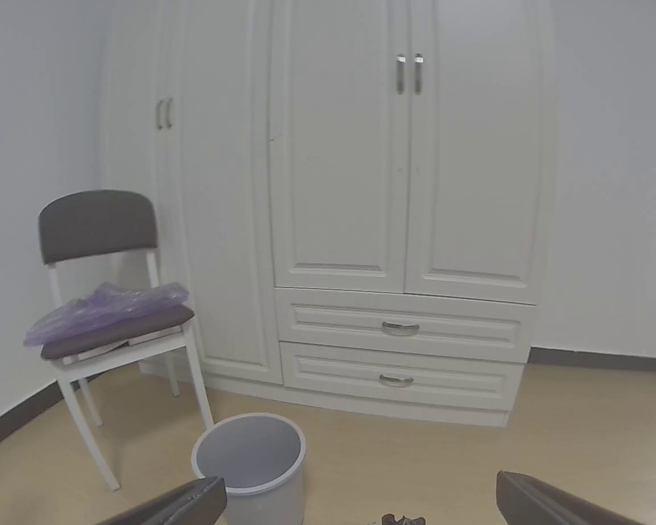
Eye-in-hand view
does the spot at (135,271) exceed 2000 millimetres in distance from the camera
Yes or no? no
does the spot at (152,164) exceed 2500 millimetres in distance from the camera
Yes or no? no
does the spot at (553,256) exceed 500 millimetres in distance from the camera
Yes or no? yes
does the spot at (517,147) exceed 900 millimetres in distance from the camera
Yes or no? no
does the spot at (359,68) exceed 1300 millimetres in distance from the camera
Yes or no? no
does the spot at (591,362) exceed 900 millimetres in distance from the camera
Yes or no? yes
